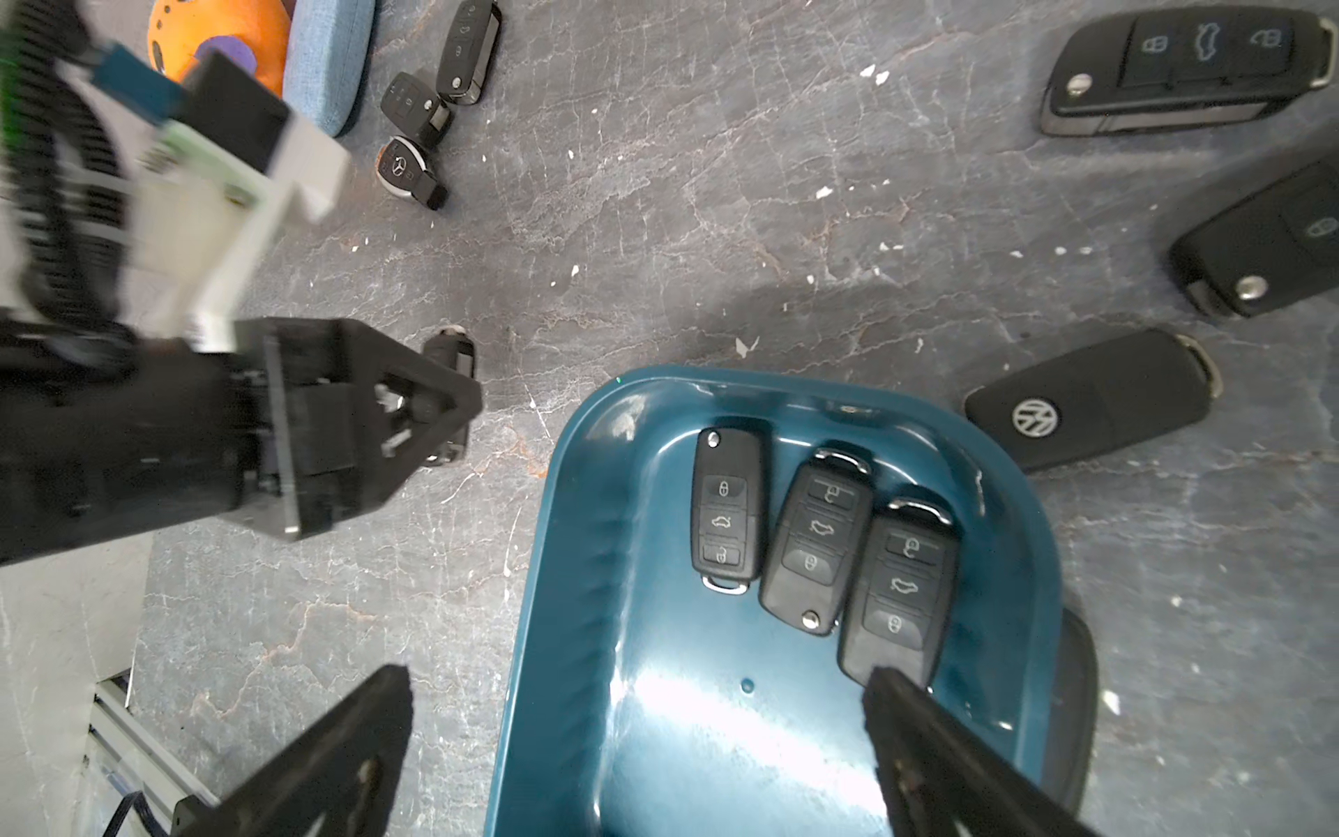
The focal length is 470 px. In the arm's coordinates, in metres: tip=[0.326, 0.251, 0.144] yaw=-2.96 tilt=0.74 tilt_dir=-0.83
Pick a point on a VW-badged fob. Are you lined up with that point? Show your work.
VW-badged fob: pixel (1086, 398)
Spot straight below the gripper: (763, 588)
Error right in the image ≈ 0.111 m
Error up in the image ≈ 0.068 m
Image right, in the arm's axes = (cos(yaw), sin(yaw)) = (cos(-2.96), sin(-2.96)) = (-0.984, -0.181)
Image up, in the arm's axes = (-sin(yaw), cos(yaw)) = (0.181, -0.984)
Move = error right × image right + error up × image up = 0.111 × (-0.984, -0.181) + 0.068 × (0.181, -0.984) = (-0.097, -0.087) m
Goal = tip + move = (0.326, 0.251) + (-0.097, -0.087) = (0.229, 0.164) m
Distance to move = √((-0.097)² + (-0.087)²) = 0.130 m
Lined up (within 0.02 m)? 0.130 ≥ 0.02, so no
